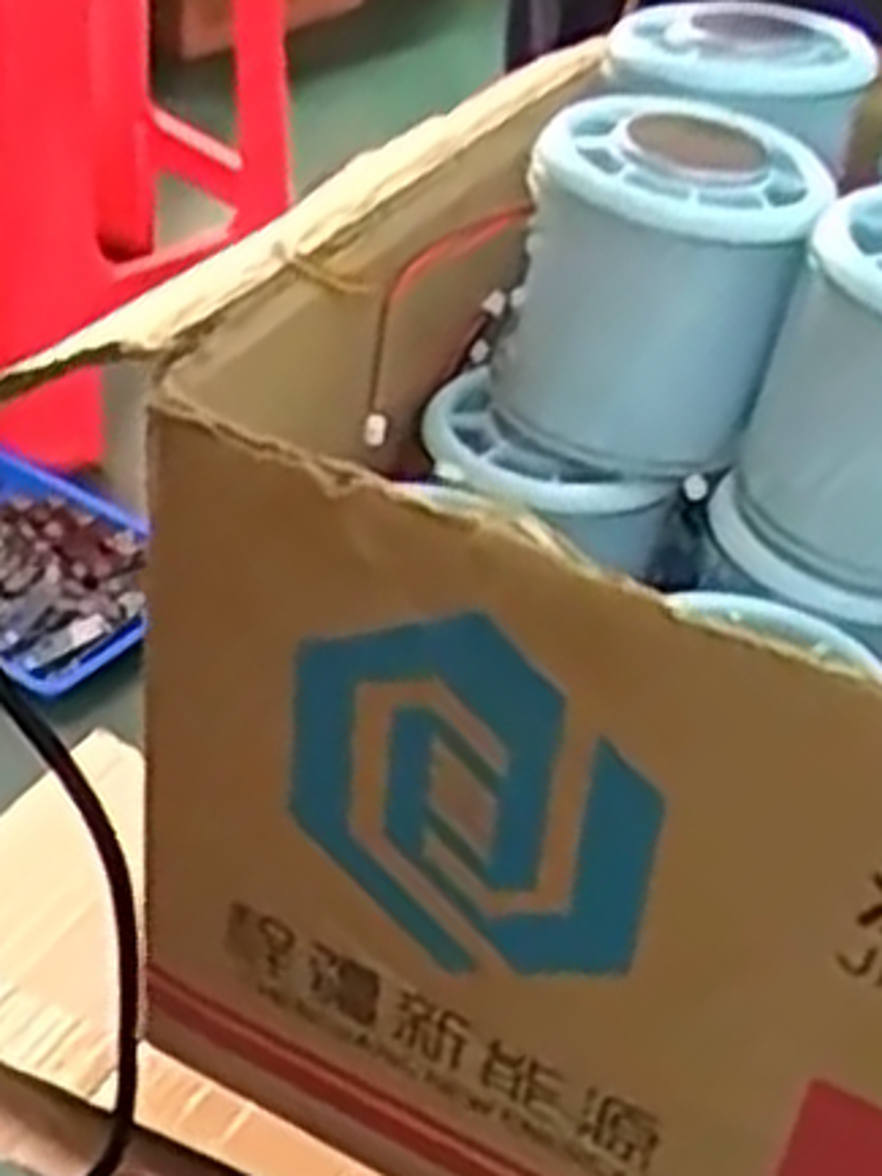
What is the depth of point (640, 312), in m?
0.359
